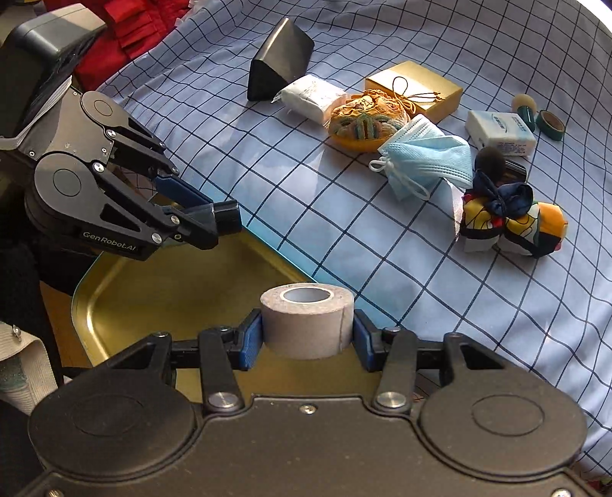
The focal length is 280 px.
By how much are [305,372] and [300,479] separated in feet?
0.602

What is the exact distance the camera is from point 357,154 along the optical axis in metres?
0.269

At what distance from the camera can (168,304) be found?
24.9 cm

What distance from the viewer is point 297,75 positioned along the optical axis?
319 millimetres

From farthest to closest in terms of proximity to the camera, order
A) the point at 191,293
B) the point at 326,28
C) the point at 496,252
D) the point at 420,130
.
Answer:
the point at 326,28 > the point at 191,293 > the point at 420,130 > the point at 496,252

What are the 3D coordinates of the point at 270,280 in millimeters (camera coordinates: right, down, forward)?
(-32, 26, 243)

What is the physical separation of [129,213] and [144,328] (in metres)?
0.161

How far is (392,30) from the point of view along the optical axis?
367 millimetres

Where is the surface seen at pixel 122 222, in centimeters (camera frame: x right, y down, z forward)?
(-9.8, -1.4, 12.8)

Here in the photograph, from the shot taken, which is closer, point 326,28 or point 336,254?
point 336,254

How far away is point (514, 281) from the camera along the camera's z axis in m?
0.195

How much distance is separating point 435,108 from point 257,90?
21.0 cm

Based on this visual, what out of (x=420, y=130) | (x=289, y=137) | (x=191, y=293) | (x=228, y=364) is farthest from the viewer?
(x=289, y=137)

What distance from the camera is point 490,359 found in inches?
2.65

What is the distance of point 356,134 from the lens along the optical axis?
23.6 cm

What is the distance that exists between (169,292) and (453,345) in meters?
0.253

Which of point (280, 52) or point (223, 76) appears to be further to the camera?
point (223, 76)

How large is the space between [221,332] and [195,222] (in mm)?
111

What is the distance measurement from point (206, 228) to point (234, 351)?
125 mm

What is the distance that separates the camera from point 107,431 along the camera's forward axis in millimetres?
38

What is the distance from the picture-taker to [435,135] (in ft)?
0.748

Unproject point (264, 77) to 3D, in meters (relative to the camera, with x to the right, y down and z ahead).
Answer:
(-0.052, -0.204, 0.293)

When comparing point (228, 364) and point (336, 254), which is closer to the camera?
point (228, 364)
